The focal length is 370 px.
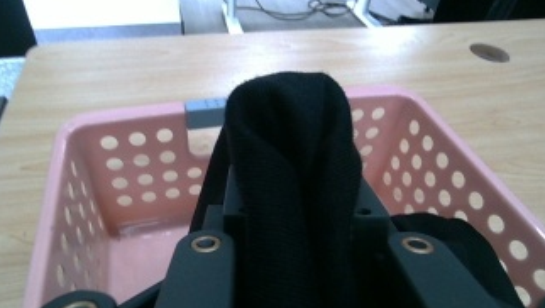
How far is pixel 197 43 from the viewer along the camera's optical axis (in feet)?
1.432

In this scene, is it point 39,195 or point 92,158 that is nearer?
point 92,158

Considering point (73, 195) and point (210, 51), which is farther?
point (210, 51)

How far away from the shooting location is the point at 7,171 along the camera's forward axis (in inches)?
10.59

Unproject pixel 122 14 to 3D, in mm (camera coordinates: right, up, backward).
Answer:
(-689, 641, -1673)

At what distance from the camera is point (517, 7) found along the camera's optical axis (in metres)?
1.465

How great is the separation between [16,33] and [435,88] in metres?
1.264

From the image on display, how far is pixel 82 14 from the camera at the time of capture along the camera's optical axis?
5.312 ft

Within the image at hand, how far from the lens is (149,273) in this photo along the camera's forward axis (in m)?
0.223

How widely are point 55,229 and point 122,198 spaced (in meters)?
0.079

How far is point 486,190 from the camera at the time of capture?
18.8 cm

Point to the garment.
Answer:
(291, 181)

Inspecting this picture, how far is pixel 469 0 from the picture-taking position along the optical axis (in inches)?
61.59

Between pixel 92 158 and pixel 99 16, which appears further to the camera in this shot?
pixel 99 16

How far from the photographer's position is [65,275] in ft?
0.494

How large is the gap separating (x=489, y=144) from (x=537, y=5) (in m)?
1.506

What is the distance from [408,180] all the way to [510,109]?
22.7 centimetres

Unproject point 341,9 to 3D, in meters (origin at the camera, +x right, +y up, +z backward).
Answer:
(0.407, 0.864, -2.232)
